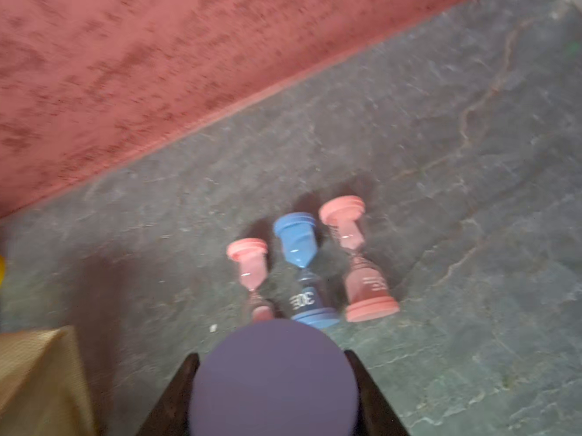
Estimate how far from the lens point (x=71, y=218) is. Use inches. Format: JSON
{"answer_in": 18.6}
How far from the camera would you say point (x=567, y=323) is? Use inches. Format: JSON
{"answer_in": 9.5}
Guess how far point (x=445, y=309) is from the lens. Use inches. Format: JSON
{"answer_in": 10.5}
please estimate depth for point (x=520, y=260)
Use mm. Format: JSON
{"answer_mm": 263}
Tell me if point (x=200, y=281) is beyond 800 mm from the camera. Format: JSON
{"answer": false}
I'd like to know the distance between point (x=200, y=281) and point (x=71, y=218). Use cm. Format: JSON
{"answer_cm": 30.3}
